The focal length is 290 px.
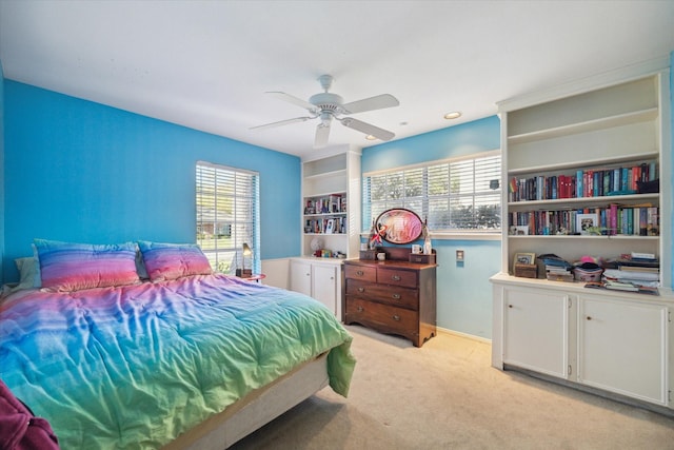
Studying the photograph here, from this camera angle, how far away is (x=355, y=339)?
3.22 metres

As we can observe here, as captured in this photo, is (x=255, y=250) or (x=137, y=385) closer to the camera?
(x=137, y=385)

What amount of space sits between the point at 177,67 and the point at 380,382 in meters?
2.90

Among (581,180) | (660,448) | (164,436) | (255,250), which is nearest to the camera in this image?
(164,436)

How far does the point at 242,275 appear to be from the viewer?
3.50m

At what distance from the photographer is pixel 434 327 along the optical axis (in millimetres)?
3354

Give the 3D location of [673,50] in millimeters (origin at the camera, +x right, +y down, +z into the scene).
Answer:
(2284, -1187, 1954)

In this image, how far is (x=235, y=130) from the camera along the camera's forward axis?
3516mm

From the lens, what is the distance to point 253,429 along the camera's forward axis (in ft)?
5.19

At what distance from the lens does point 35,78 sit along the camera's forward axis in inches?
92.0

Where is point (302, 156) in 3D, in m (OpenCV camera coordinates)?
(-0.56, -1.12, 4.69)

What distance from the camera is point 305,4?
155cm

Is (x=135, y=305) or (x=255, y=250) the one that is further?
(x=255, y=250)

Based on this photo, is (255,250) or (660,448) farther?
(255,250)

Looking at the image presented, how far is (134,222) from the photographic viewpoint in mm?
3012

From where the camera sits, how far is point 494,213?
3158mm

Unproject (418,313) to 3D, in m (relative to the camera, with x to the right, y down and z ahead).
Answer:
(0.85, 0.93, 3.01)

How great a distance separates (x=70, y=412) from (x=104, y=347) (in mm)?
331

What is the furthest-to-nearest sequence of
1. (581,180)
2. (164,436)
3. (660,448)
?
(581,180)
(660,448)
(164,436)

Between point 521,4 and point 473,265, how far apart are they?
7.87ft

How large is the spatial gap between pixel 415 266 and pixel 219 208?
2.58 meters

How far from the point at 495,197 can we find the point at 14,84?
457 cm

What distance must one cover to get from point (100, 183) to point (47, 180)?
0.36 metres
